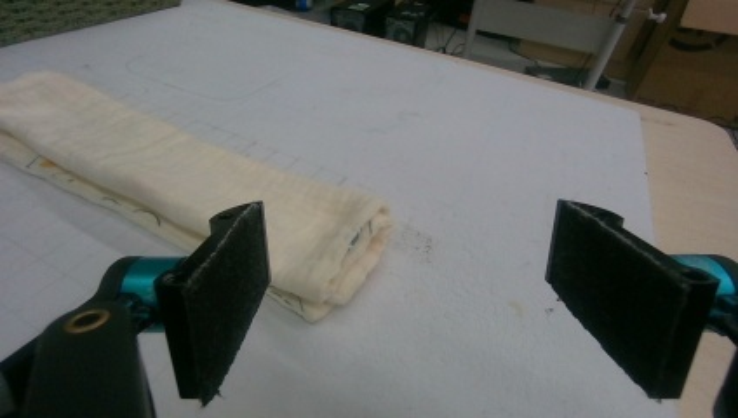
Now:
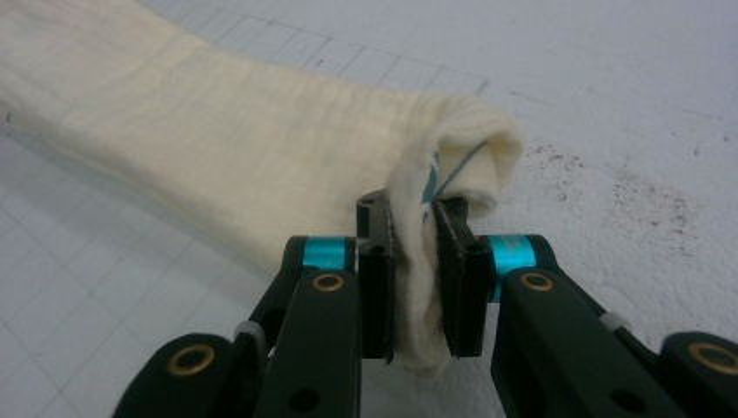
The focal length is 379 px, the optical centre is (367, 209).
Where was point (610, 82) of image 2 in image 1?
[408, 185]
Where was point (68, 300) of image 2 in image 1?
[45, 279]
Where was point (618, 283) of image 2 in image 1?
[397, 272]
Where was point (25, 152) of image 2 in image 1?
out of view
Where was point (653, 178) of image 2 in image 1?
[420, 229]
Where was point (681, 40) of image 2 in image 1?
[443, 171]
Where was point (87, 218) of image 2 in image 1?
[62, 230]
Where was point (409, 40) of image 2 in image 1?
[305, 151]
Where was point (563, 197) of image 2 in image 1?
[377, 235]
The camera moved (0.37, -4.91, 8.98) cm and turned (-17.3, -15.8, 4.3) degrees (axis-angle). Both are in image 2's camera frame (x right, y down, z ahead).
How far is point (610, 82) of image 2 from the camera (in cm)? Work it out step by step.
In image 1: (408, 185)
Lens distortion: small
With the camera's turn undone = (408, 185) rotated by (17.3, 15.8, -4.3) degrees = (521, 49)
Disparity in x = 521 - 610 = -89 px
Pixels from centre = 521 - 367 = 154 px
Depth = (focal length · move right - pixels from centre · move ahead) / disparity = (379 · 0.37 - 154 · 8.98) / (-89) = (140.23 - 1382.92) / (-89) = -1242.69 / (-89) = 14.0 cm
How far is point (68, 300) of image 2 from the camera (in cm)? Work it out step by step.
In image 1: (45, 279)
Lens distortion: small
With the camera's turn undone = (45, 279) rotated by (17.3, 15.8, -4.3) degrees = (198, 177)
Disparity in x = 198 - 68 = 130 px
Pixels from centre = 198 - 367 = -169 px
Depth = (focal length · move right - pixels from centre · move ahead) / disparity = (379 · 0.37 - (-169) · 8.98) / 130 = (140.23 - (-1517.62)) / 130 = 1657.85 / 130 = 12.8 cm
